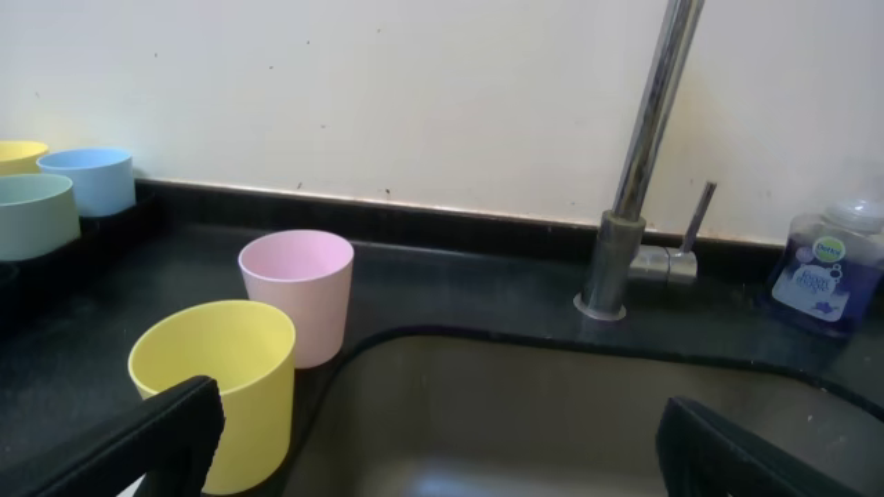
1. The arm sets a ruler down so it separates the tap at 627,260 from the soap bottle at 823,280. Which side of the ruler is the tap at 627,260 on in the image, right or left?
left
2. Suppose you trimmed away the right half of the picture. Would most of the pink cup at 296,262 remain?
yes
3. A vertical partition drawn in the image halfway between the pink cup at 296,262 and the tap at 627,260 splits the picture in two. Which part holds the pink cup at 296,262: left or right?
left
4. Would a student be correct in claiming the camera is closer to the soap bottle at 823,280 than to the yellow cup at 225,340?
no
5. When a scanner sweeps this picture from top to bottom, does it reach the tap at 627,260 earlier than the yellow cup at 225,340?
yes
